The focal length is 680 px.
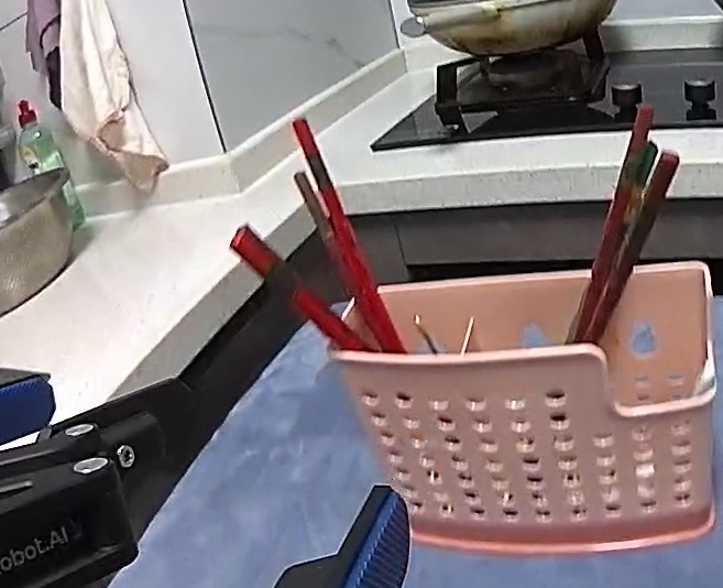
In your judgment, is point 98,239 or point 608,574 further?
point 98,239

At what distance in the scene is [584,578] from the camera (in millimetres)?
336

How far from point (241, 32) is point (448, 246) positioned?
1.397 ft

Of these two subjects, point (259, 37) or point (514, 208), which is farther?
point (259, 37)

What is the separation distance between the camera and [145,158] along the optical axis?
3.011ft

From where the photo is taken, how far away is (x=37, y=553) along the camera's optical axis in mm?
109

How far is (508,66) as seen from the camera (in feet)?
3.149

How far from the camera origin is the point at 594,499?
1.078ft

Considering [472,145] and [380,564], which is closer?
[380,564]

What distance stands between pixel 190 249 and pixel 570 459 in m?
0.566

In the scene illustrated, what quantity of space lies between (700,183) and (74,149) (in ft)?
2.973

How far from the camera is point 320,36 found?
1077 millimetres

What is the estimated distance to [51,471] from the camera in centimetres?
11.8

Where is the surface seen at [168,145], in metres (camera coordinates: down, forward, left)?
(-0.204, 0.928, 0.281)

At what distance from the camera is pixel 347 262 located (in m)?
0.367

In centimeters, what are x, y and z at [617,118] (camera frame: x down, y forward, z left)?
(-21.7, 76.7, -30.1)

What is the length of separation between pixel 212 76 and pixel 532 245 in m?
0.473

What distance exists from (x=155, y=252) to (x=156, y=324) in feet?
0.660

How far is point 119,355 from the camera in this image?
23.97 inches

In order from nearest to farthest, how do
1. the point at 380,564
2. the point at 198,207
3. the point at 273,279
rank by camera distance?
1. the point at 380,564
2. the point at 273,279
3. the point at 198,207

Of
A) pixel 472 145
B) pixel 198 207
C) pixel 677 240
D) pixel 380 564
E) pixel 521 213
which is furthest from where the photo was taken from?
pixel 198 207

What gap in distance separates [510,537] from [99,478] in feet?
0.988

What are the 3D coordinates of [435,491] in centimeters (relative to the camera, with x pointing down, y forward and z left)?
(10.9, 36.7, -3.8)
